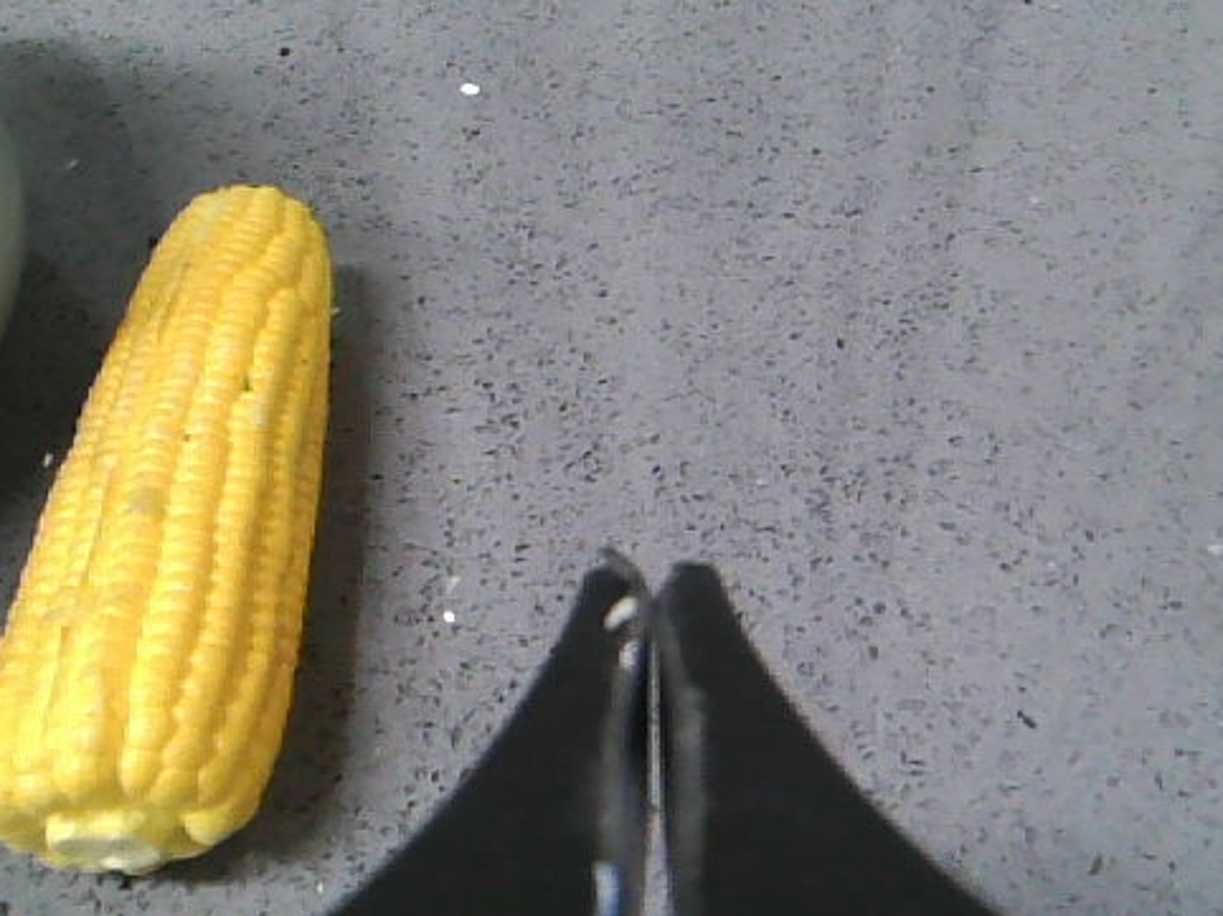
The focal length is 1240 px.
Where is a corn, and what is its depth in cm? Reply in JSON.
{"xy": [171, 521], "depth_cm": 22.6}
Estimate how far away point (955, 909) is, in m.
0.064
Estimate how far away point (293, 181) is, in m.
0.368
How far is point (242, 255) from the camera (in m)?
0.280
